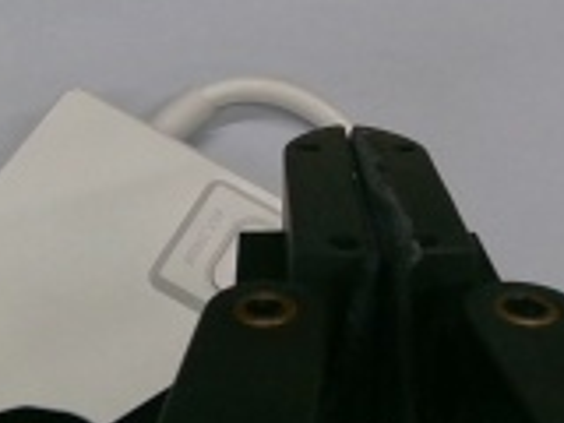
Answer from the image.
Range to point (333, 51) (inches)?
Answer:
Approximately 8.6in.
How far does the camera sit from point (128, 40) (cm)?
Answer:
21.6cm or so.
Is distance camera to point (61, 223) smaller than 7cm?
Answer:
no
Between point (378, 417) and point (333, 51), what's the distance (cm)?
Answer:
Best guess: 14.7cm.
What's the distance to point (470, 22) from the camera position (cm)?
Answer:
About 22.8cm.
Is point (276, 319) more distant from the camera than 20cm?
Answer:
no
